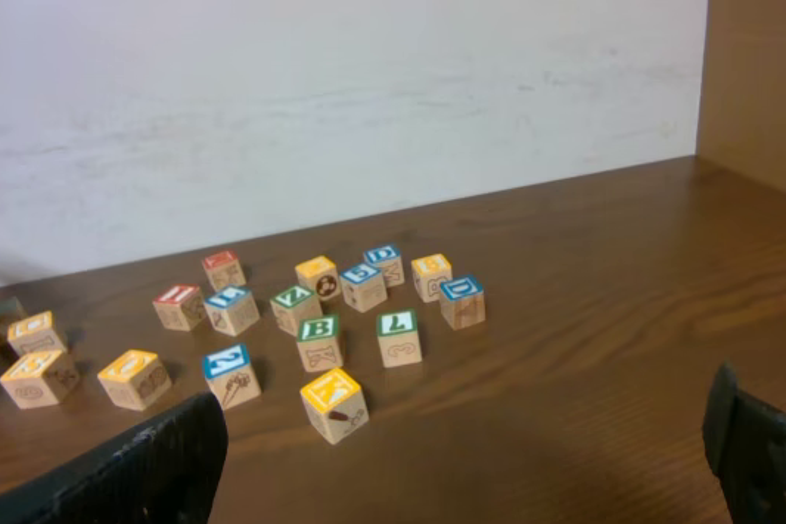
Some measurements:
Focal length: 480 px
Question: The arm sets a ruler down so it separates the yellow block at pixel (335, 385) from the yellow lettered cube at pixel (40, 378). Which side of the ruler is the yellow block at pixel (335, 385) on in the image, left or right?
Answer: right

Question: Which sits closer to the frame's right border: the yellow block at pixel (335, 385) or the yellow lettered cube at pixel (40, 378)?
Answer: the yellow block

